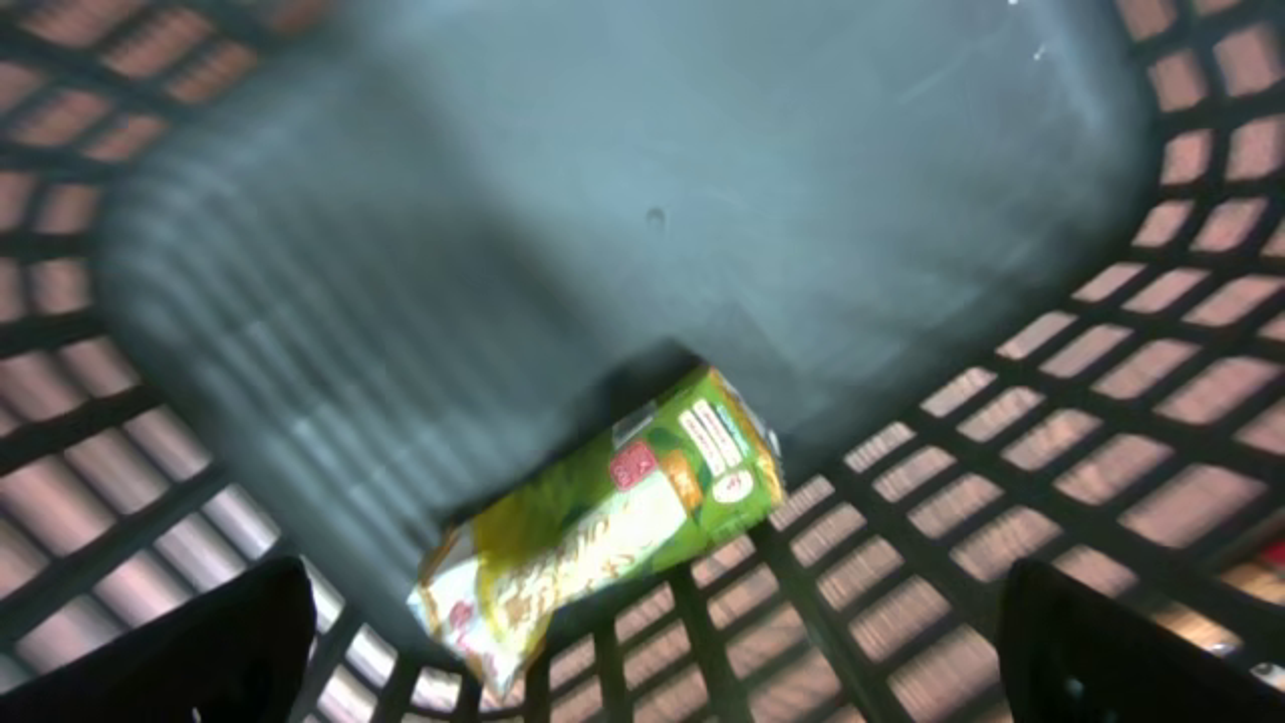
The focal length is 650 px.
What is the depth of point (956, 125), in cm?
24.7
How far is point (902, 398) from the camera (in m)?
0.257
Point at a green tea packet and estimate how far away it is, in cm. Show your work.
Position in the image: (667, 485)
Opposite edges: (437, 640), (759, 421)
Apparent size = √((759 - 437)² + (640 - 421)²) = 389 px
Physical size ≈ 12.9 cm
Depth = focal length · physical size / apparent size = 650 · 12.9 / 389 = 21.6 cm
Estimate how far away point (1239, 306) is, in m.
0.195
